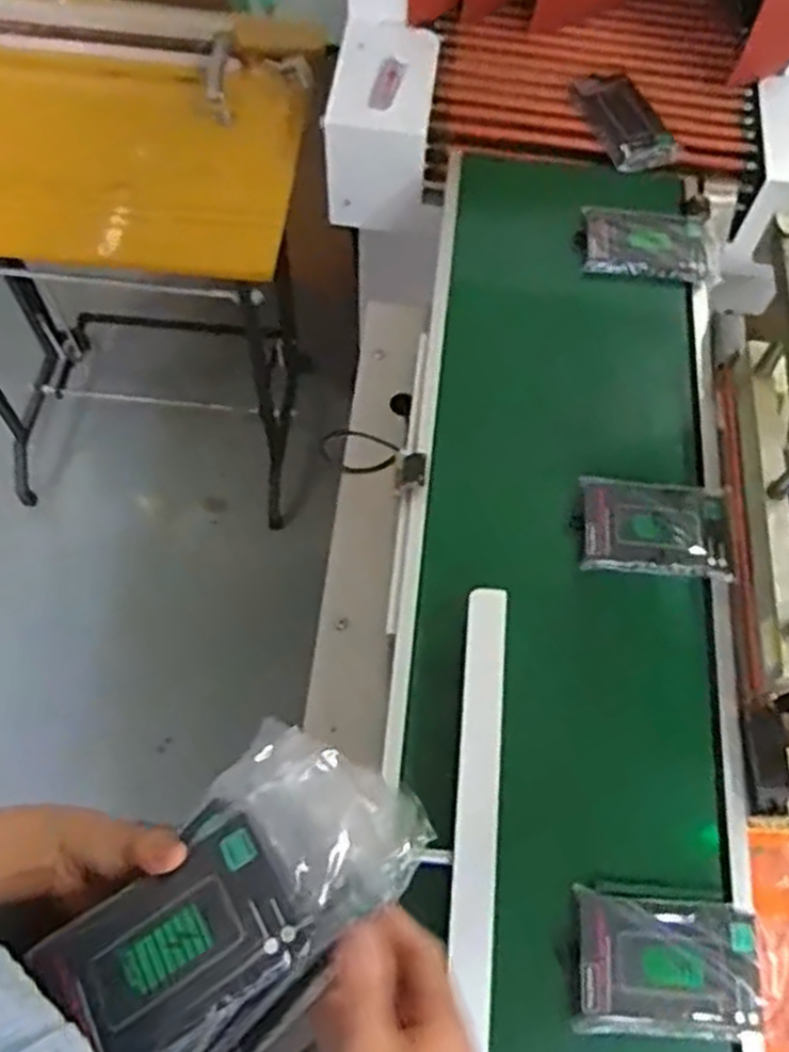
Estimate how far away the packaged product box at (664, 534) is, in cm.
79.8
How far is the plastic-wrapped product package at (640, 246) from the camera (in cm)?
95.7
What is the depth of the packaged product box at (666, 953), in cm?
63.6
